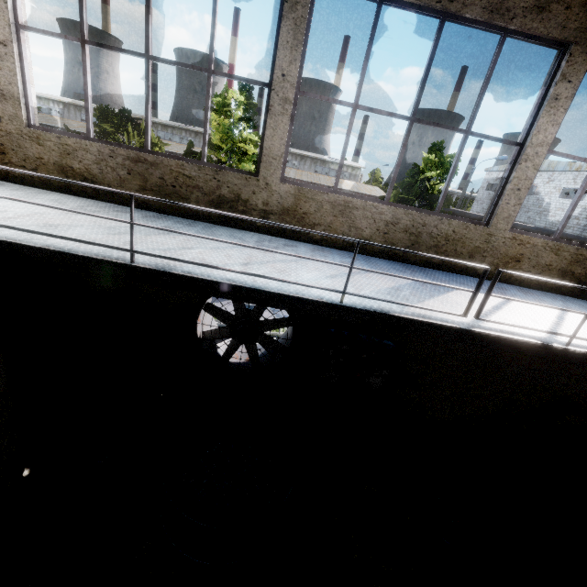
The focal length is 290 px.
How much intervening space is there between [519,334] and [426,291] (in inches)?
45.2

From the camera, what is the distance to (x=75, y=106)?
42.4 m

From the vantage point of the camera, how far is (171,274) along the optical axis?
114 inches

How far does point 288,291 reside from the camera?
3.05 m

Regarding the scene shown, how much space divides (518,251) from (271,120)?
191 inches

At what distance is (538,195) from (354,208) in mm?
39283

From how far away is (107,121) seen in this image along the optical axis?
18453mm

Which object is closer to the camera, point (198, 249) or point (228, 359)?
point (198, 249)

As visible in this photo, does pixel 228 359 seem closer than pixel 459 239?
No

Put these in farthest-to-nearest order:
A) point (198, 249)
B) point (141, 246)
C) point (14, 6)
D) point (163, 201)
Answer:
1. point (14, 6)
2. point (198, 249)
3. point (141, 246)
4. point (163, 201)

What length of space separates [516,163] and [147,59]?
19.6 feet

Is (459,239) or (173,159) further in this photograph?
(459,239)

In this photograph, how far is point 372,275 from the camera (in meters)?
4.23

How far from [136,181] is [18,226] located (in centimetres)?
210

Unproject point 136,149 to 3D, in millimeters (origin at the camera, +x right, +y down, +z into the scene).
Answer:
(-2573, -2363, 4801)

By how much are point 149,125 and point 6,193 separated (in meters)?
2.32

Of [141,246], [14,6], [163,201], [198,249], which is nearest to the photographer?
[163,201]

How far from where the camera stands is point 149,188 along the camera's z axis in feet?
16.3

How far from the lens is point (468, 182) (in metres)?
25.8

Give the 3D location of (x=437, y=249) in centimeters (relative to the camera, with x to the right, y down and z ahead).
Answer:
(259, -79, 530)

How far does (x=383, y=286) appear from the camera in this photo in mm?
3852

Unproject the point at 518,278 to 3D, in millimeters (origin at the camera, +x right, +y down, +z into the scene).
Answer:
(4208, -283, 5484)

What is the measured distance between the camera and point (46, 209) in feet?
13.1
